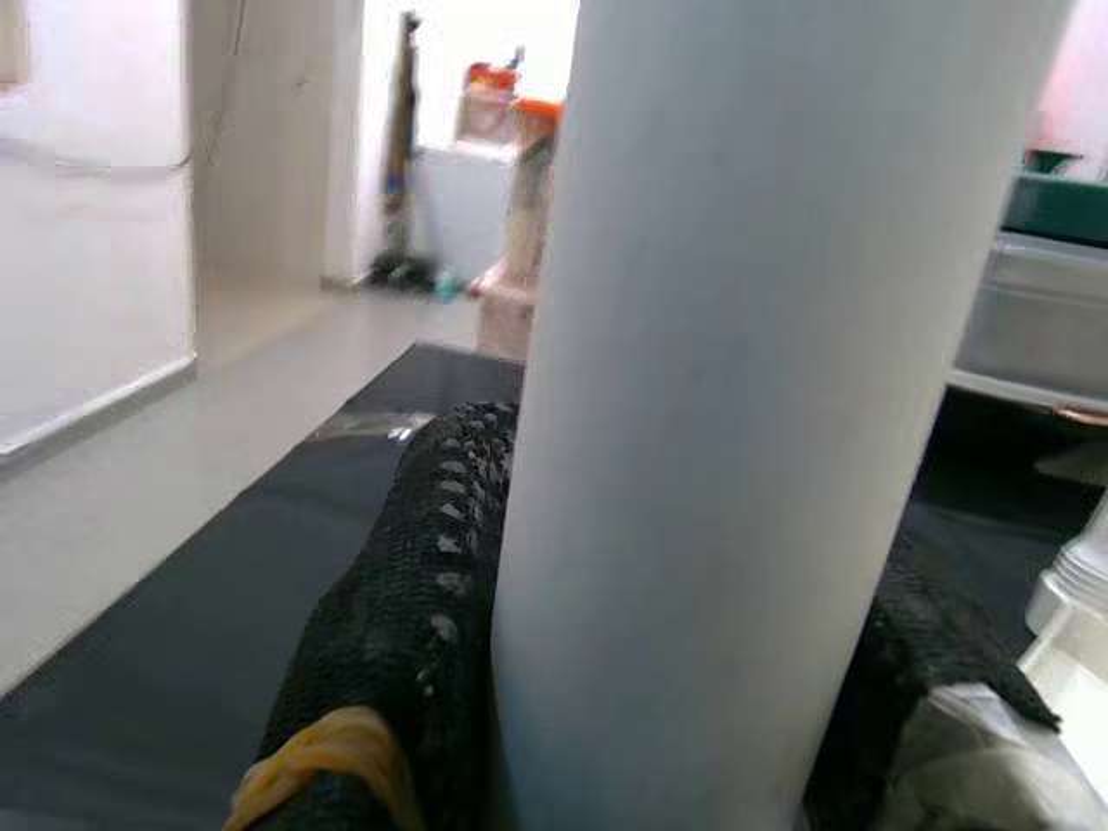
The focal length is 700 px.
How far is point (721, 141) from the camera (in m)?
0.052
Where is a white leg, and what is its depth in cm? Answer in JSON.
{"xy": [762, 348], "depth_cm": 4.9}
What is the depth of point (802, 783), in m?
0.061
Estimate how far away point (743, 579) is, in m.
0.051
